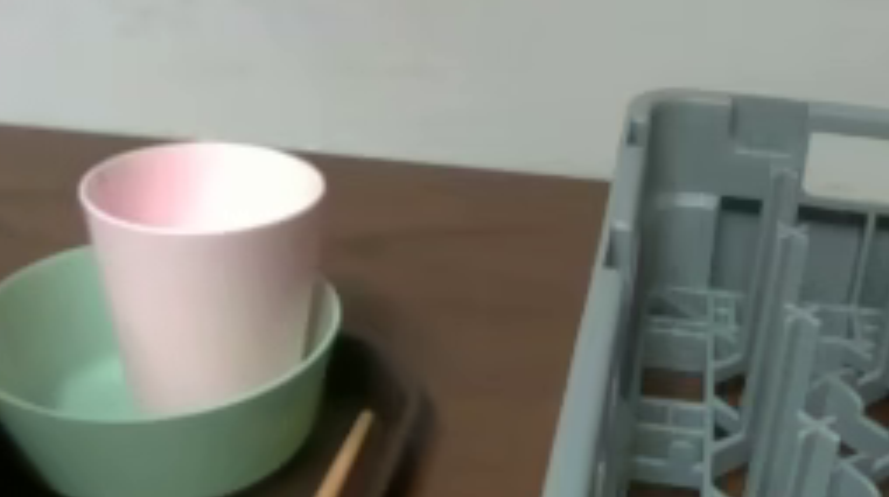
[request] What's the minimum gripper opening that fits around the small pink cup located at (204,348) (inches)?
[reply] 2.5
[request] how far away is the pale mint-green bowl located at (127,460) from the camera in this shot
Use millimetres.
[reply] 335
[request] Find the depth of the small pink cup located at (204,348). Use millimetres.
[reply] 354
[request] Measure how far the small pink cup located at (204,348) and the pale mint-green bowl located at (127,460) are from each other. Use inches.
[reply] 1.6
